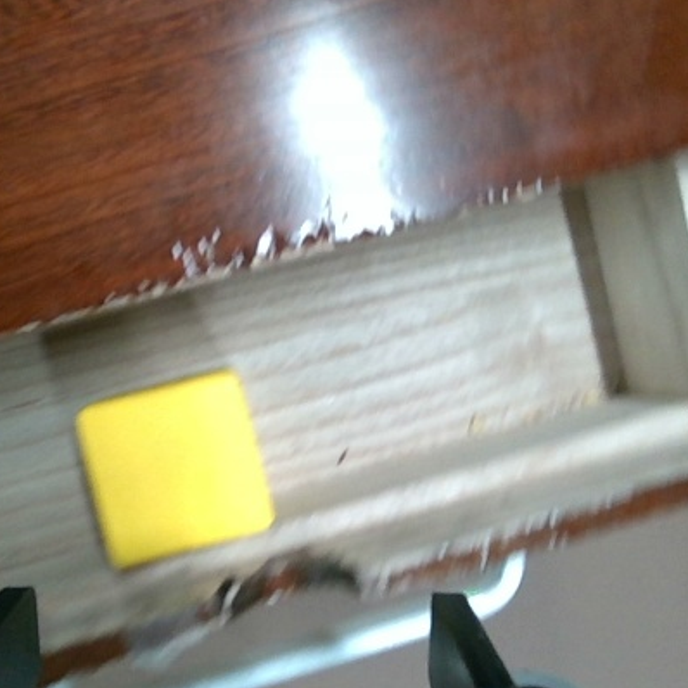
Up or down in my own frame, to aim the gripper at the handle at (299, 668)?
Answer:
down
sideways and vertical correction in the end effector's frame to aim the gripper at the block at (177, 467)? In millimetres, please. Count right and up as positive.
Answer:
-21, 24
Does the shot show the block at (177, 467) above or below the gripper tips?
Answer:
above
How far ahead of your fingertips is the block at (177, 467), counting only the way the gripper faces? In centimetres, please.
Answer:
4.1
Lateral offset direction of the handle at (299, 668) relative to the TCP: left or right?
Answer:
right
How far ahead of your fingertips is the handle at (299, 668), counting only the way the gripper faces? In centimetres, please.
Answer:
6.0
